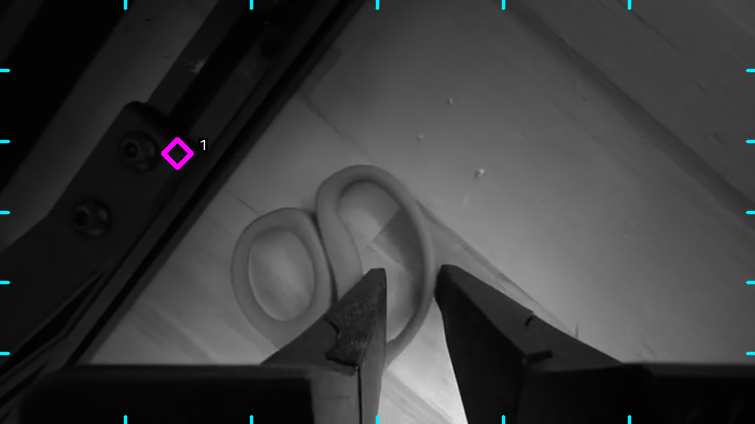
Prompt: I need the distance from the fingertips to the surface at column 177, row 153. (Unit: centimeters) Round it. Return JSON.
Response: {"result_cm": 7}

